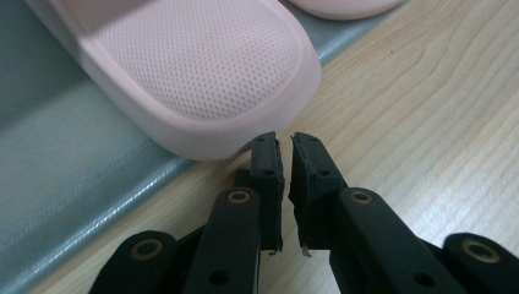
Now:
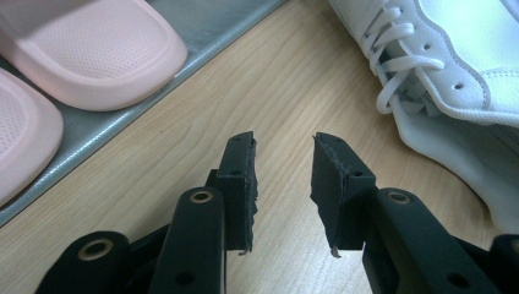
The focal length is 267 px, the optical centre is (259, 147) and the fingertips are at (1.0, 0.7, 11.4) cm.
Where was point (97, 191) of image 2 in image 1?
[331, 104]
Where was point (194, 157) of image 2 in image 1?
[431, 84]
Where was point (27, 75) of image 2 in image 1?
out of view
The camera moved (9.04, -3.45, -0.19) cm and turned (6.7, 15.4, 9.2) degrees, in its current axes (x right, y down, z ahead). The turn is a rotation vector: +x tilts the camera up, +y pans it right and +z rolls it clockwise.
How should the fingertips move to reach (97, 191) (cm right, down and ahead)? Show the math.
In image 1: (331, 104)
Lens distortion: small
Corrected for the turn = (331, 104) rotated by (-6.7, -15.4, -9.2) degrees = (252, 132)
Parallax in x = 252 - 97 = 155 px
Pixels from centre = 252 - 259 = -7 px
Depth = (focal length * move right - pixels from centre * move ahead) / parallax = (267 * 9.04 - (-7) * (-0.19)) / 155 = (2413.68 - 1.33) / 155 = 2412.35 / 155 = 15.6 cm
Right of the camera = (x - centre x) * depth / focal length = (97 - 259) * 15.6 / 267 = -9.5 cm
Down from the camera = (y - centre y) * depth / focal length = (191 - 147) * 15.6 / 267 = 2.6 cm
Offset = (right, down, depth) - fingertips = (-9.5, 2.6, 15.6) - (1.0, 0.7, 11.4) = (-10.5, 1.9, 4.2) cm
Between the fingers? no
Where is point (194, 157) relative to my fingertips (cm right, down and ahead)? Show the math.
In image 1: (431, 84)
Lens distortion: small
Corrected for the turn = (431, 84) rotated by (-6.7, -15.4, -9.2) degrees = (332, 104)
Parallax in x = 332 - 194 = 138 px
Pixels from centre = 332 - 259 = 73 px
Depth = (focal length * move right - pixels from centre * move ahead) / parallax = (267 * 9.04 - 73 * (-0.19)) / 138 = (2413.68 - (-13.87)) / 138 = 2427.55 / 138 = 17.6 cm
Right of the camera = (x - centre x) * depth / focal length = (194 - 259) * 17.6 / 267 = -4.3 cm
Down from the camera = (y - centre y) * depth / focal length = (157 - 147) * 17.6 / 267 = 0.7 cm
Offset = (right, down, depth) - fingertips = (-4.3, 0.7, 17.6) - (1.0, 0.7, 11.4) = (-5.3, 0.0, 6.2) cm
Between the fingers? no
